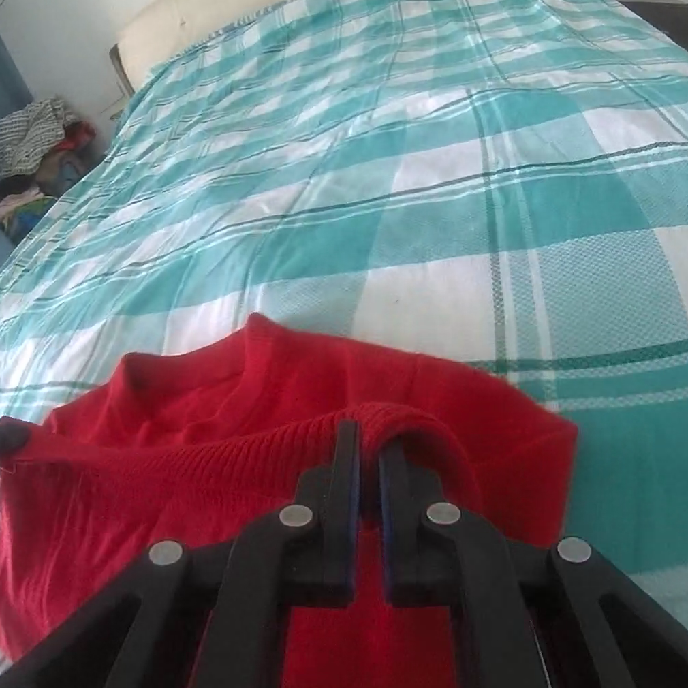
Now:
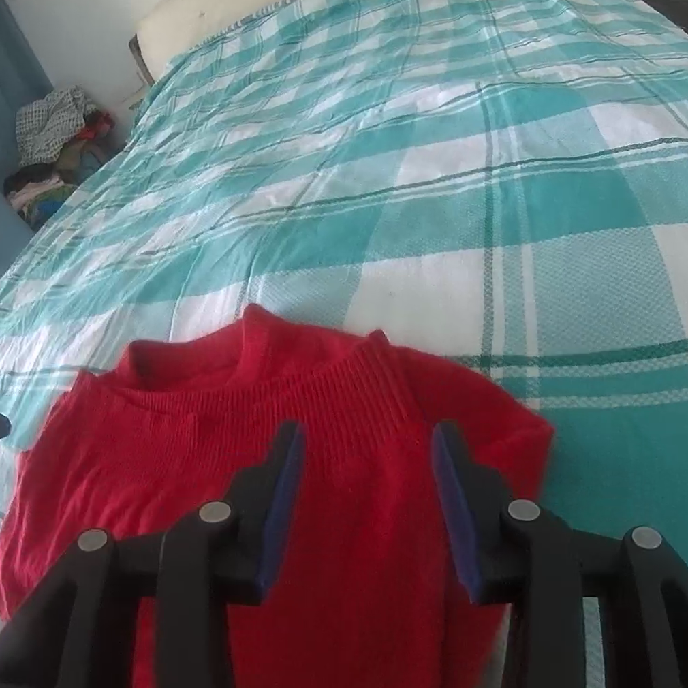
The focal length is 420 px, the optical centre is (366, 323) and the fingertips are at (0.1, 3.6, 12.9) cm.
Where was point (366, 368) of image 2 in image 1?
[380, 376]
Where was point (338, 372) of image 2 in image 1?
[350, 381]
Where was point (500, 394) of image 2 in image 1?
[520, 397]
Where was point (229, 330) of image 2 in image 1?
[230, 341]
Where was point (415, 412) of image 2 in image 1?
[436, 418]
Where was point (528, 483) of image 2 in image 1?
[556, 482]
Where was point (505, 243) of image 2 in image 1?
[511, 248]
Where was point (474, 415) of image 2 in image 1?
[497, 419]
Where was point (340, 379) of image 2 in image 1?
[353, 388]
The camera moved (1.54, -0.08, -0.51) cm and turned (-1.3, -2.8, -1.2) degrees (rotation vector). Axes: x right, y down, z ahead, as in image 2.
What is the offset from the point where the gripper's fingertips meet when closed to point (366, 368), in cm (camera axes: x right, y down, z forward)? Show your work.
Same point in image 1: (380, 376)
Lens distortion: small
With the camera's turn undone = (380, 376) rotated by (1.3, 2.8, 1.2) degrees = (400, 367)
Shift in x = 400 - 366 = 34 px
Pixels from centre = 400 - 366 = 34 px
Depth = (focal length × move right - pixels from centre × move ahead) / shift = (420 × 1.54 - 34 × (-0.51)) / 34 = (646.8 - (-17.34)) / 34 = 664.14 / 34 = 19.5 cm
Right of the camera = (x - centre x) × depth / focal length = (366 - 366) × 19.5 / 420 = 0.0 cm
Down from the camera = (y - centre y) × depth / focal length = (368 - 323) × 19.5 / 420 = 2.1 cm
From the fingertips = (right, down, depth) - fingertips = (0.0, 2.1, 19.5) - (0.1, 3.6, 12.9) = (-0.1, -1.5, 6.6) cm
Would closing now pinch that exact spot? no
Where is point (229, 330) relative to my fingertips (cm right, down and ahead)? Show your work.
Same point in image 1: (230, 341)
Lens distortion: small
With the camera's turn undone = (230, 341) rotated by (1.3, 2.8, 1.2) degrees = (252, 329)
Shift in x = 252 - 229 = 23 px
Pixels from centre = 252 - 366 = -114 px
Depth = (focal length × move right - pixels from centre × move ahead) / shift = (420 × 1.54 - (-114) × (-0.51)) / 23 = (646.8 - 58.14) / 23 = 588.66 / 23 = 25.6 cm
Right of the camera ≈ -8.7 cm
Down from the camera ≈ 0.4 cm
From the fingertips = (right, down, depth) - fingertips = (-8.7, 0.4, 25.6) - (0.1, 3.6, 12.9) = (-8.8, -3.2, 12.7) cm
Would closing now pinch that exact spot? no
